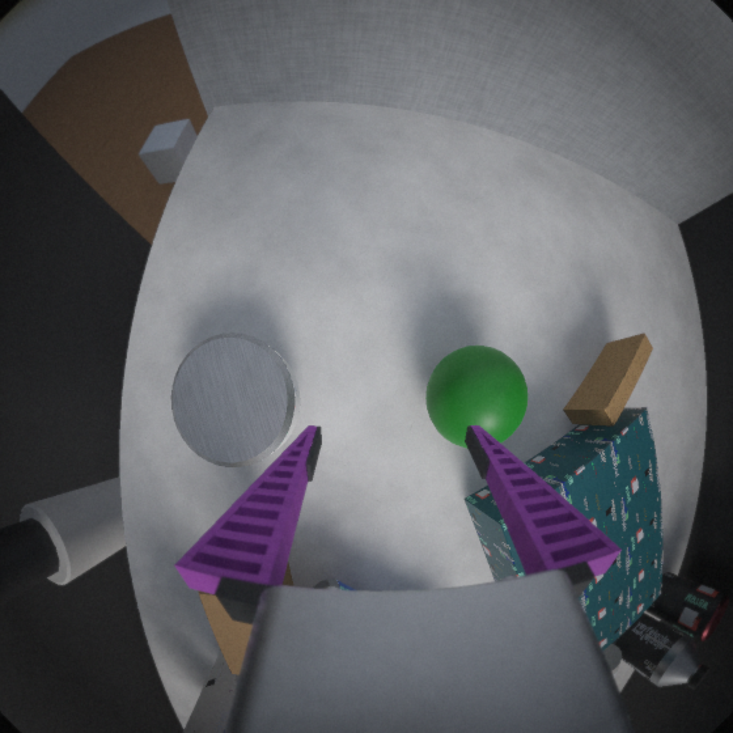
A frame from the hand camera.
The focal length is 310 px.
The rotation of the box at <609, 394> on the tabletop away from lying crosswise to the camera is 42 degrees.
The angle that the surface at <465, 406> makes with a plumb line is 52 degrees.
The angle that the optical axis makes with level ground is 81 degrees.
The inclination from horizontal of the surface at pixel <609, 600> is 0 degrees.
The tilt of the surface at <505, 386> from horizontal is 10 degrees.
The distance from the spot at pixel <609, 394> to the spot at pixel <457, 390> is 14 centimetres.
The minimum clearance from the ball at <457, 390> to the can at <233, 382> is 8 centimetres.
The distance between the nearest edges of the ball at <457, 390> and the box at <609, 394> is 7 centimetres.
